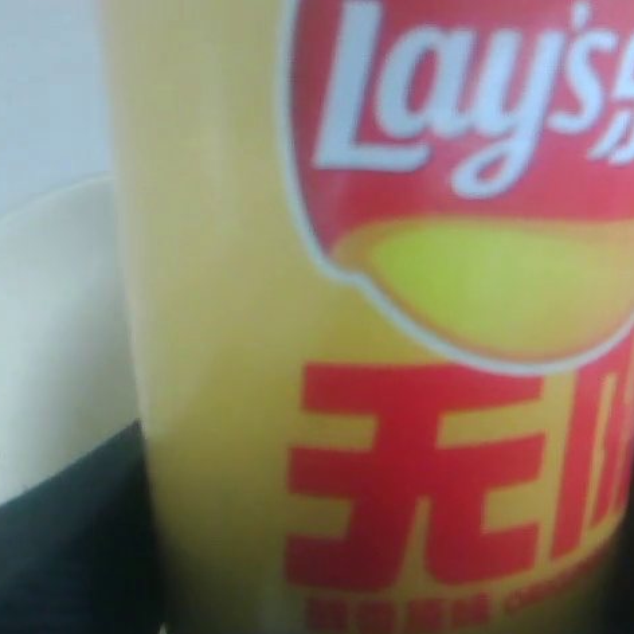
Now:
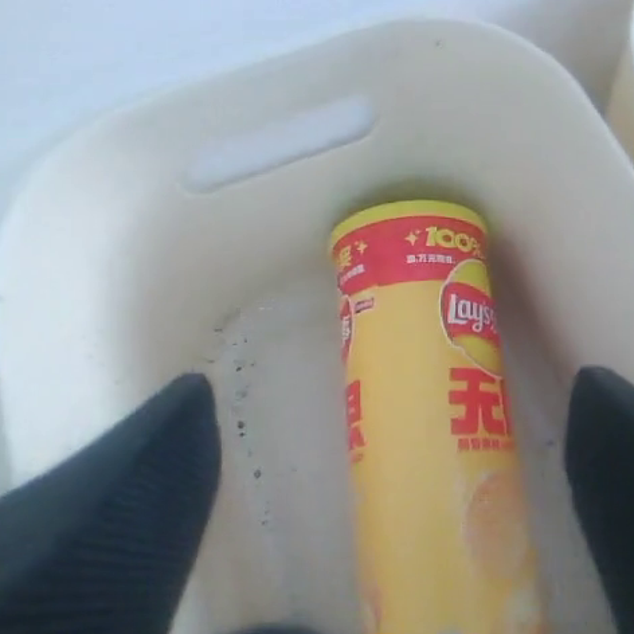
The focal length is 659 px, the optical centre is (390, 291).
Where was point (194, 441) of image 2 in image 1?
on the gripper
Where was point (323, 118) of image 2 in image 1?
hidden
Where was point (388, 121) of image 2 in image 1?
hidden
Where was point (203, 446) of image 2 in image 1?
on the gripper
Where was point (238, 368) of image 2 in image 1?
hidden
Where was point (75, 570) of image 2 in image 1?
on the gripper
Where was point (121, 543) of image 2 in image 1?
on the gripper
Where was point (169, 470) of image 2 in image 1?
on the gripper
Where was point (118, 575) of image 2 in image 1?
on the gripper
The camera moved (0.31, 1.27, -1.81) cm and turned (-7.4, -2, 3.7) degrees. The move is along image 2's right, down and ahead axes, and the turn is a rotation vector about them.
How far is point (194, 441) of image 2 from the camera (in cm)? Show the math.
Same point in image 1: it moves with the camera, so can't triangulate
Depth by eye ≈ 10.0 cm
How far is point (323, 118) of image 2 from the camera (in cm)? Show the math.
Same point in image 1: hidden, so can't triangulate
Depth by eye ≈ 23.0 cm
